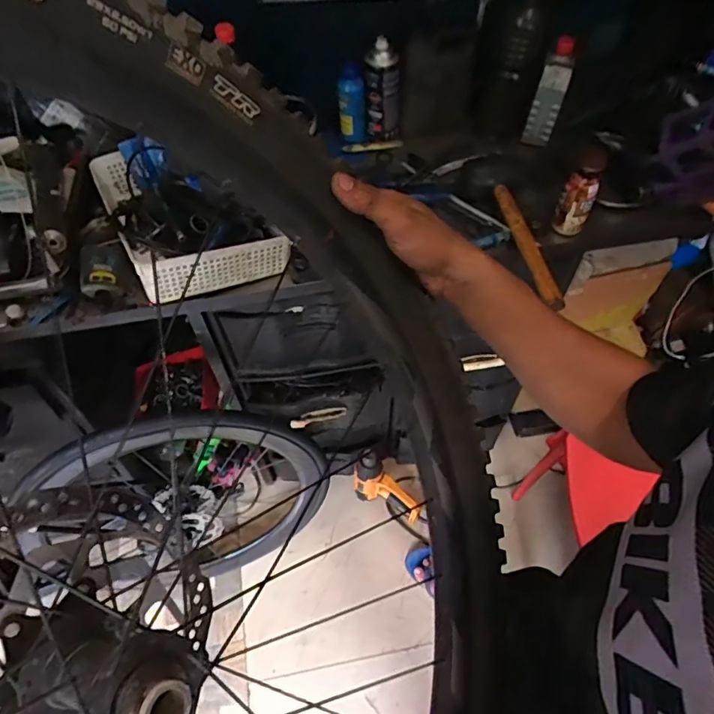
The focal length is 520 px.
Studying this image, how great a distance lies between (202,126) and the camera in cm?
33.2

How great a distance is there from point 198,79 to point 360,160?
74.1cm

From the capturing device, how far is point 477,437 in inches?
19.60

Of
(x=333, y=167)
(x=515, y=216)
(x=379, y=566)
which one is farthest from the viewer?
(x=379, y=566)

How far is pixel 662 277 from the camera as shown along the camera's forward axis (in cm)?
110.3

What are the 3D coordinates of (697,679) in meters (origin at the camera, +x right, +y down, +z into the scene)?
(0.148, 0.140, 0.225)

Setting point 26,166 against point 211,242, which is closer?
point 211,242

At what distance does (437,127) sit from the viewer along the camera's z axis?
3.368 feet

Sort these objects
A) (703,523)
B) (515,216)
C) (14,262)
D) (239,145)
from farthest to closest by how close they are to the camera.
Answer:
(515,216) > (14,262) > (239,145) > (703,523)

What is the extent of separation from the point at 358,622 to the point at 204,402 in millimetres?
685

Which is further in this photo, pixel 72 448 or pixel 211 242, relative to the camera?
pixel 72 448

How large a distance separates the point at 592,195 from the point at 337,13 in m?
0.544

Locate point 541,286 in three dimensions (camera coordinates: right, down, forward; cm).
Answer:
(27.3, -10.4, 76.7)

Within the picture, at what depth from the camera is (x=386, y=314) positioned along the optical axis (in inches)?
17.37

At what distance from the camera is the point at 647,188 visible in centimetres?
90.0

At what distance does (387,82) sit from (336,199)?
0.693 meters

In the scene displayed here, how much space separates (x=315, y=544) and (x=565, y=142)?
113.2 cm

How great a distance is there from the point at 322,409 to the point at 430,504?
61.0cm

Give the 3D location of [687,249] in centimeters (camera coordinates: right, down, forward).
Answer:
(79.9, -26.0, 124.9)

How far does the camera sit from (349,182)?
15.33 inches

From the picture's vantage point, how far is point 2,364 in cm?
87.3

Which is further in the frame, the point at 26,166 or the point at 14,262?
the point at 26,166

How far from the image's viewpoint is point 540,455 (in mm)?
1515
